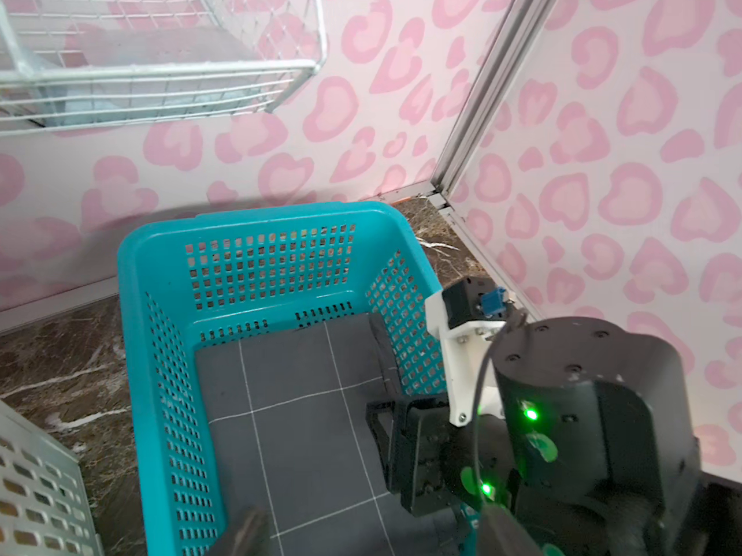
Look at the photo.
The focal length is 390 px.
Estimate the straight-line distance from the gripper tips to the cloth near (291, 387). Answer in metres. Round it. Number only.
0.31
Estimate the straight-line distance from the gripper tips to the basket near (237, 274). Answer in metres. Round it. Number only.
0.33
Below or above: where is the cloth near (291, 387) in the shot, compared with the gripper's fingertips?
above
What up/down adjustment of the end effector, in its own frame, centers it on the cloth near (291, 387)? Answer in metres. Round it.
down: 0.16
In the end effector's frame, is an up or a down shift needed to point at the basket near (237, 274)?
down
